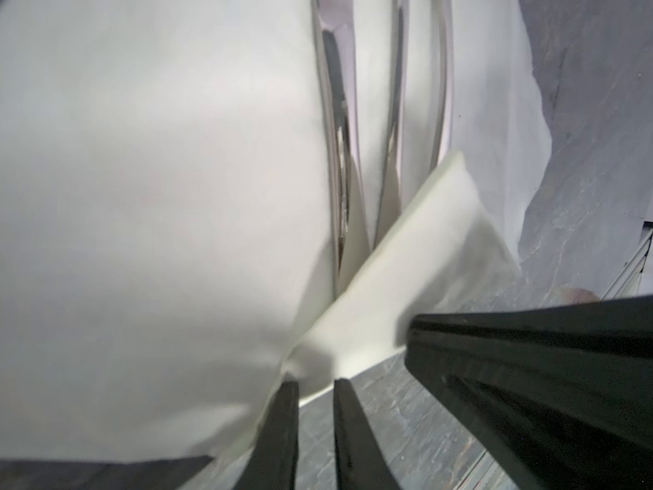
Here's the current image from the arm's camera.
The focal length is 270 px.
Check which of the utensils at <337, 148> and the paper napkin at <104, 191> is farther from the camera.
The utensils

Check which of the point at <93, 404> and the point at <314, 424> is farther from the camera.
The point at <314, 424>

Check which of the point at <233, 74> and the point at <565, 146> is farther from the camera.
The point at <565, 146>

Give an estimate of the distance between the utensils at <337, 148> and the paper napkin at <104, 191>. Report lengths in cm.
~6.0 cm

Depth of the point at <290, 381> from the viewer (cm)?
~9.1 cm

Where along the depth axis is the point at <534, 324>, counting from the camera (cm)?
~8.9 cm

what is distance between the point at <529, 338> and the point at <290, 381>
Report lengths in cm.
~7.5 cm

